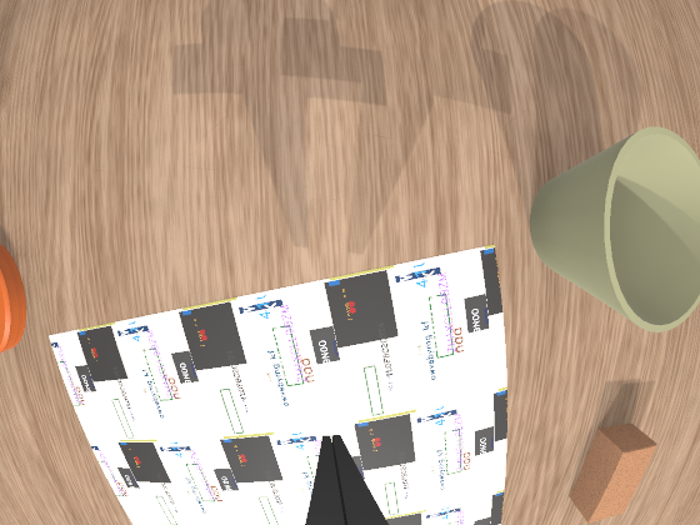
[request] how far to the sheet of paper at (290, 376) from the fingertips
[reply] 6.8cm
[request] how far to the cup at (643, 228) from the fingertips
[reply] 19.1cm
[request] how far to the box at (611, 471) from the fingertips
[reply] 20.3cm
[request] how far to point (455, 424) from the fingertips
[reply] 10.2cm
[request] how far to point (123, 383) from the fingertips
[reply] 15.4cm
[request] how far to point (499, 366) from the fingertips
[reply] 11.5cm
